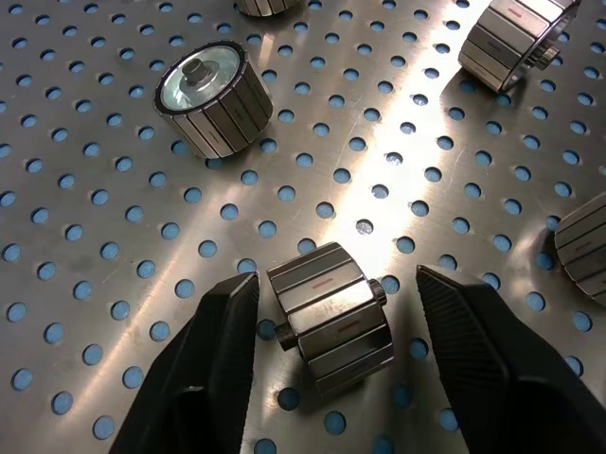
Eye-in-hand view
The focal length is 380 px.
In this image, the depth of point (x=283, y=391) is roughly 11 cm.
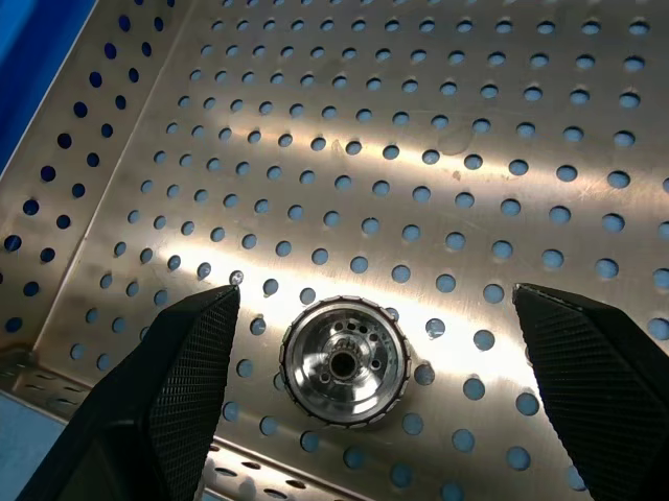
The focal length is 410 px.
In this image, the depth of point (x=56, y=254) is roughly 23 cm.
